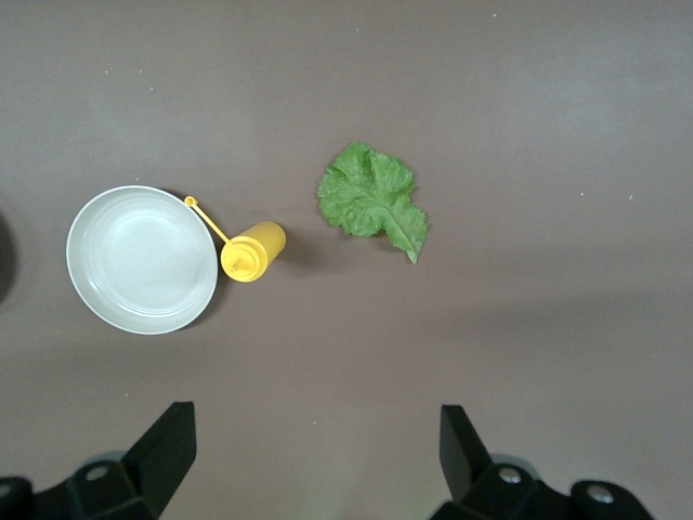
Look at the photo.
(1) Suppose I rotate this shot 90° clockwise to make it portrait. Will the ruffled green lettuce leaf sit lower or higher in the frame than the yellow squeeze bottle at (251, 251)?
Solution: Lower
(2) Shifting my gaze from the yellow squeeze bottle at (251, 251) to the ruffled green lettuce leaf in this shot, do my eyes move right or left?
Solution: Right
